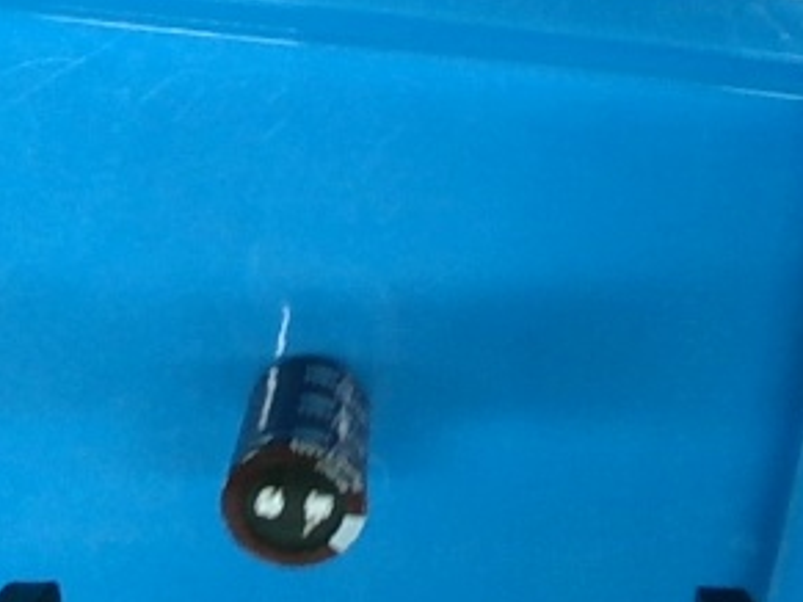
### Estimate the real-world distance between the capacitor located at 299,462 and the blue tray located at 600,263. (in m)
About 0.089 m apart.

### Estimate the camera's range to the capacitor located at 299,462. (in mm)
That's 219 mm.

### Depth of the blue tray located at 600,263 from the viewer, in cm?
Its depth is about 26.1 cm.

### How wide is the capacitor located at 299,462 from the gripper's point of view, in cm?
Around 2.9 cm across.

